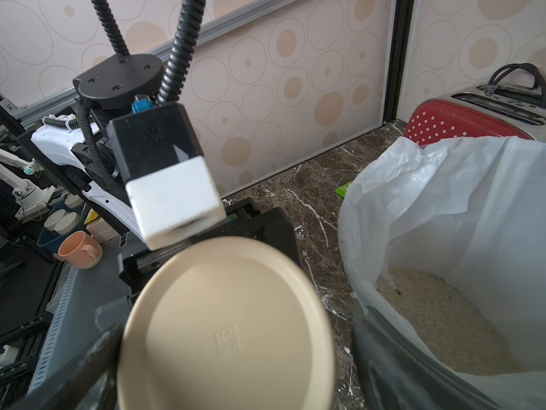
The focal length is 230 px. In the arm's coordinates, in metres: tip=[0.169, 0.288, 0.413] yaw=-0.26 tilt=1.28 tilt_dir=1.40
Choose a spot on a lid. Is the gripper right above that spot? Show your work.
Lid: at (225, 330)
Spot straight below the gripper: (240, 334)
Error right in the picture ≈ -0.002 m
Error up in the picture ≈ -0.003 m
Picture right, in the arm's axes = (cos(yaw), sin(yaw)) = (cos(-0.26), sin(-0.26)) = (0.966, -0.257)
Picture up, in the arm's axes = (-sin(yaw), cos(yaw)) = (0.257, 0.966)
Move = error right × picture right + error up × picture up = -0.002 × (0.966, -0.257) + (-0.003) × (0.257, 0.966) = (-0.003, -0.002) m
Target = tip + move = (0.169, 0.288) + (-0.003, -0.002) = (0.166, 0.286) m
Distance to move = √((-0.003)² + (-0.002)²) = 0.004 m
Lined up (within 0.02 m)? 0.004 < 0.02, so yes
